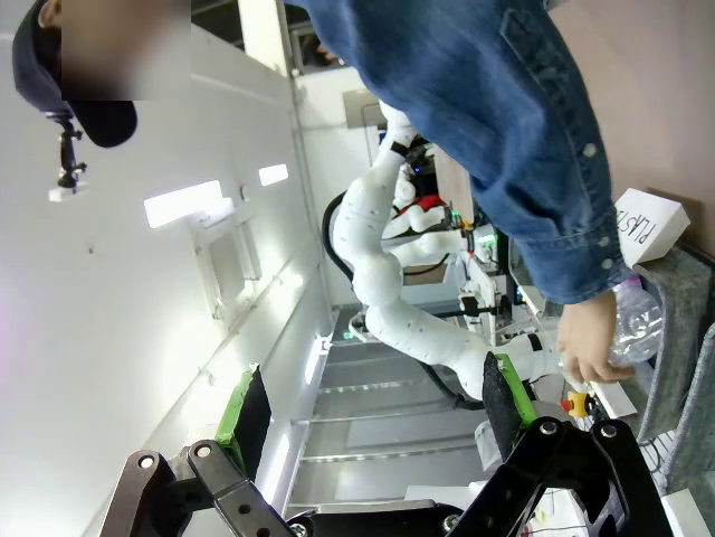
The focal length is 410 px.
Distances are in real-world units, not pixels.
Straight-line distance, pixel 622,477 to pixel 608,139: 57.9 cm.
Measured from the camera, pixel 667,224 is 32.3 cm away.
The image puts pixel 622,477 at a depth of 7.1 cm.
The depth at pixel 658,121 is 34.6 cm.
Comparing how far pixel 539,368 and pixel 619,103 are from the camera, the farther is pixel 539,368.
